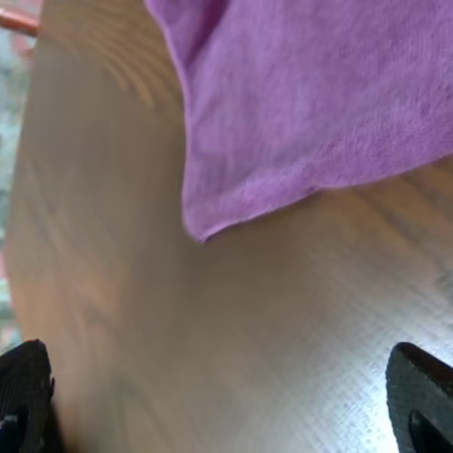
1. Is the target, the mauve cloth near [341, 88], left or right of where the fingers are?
That's right.
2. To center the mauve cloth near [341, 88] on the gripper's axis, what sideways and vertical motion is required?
The gripper should go 0.054 meters to the right and 0.052 meters up.
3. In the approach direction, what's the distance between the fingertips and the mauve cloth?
Estimated 0.110 meters.
